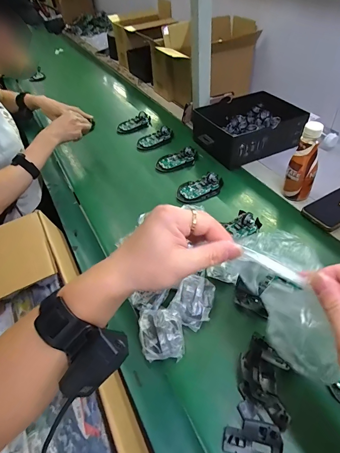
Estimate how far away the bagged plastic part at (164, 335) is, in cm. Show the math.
Edge pixels: (161, 308), (161, 360)
True size ~ 7.9 cm
Apparent size = 360 - 308 = 52 px
Focal length ~ 300 px
Distance = focal length * true size / apparent size = 300 * 7.9 / 52 = 45.6 cm
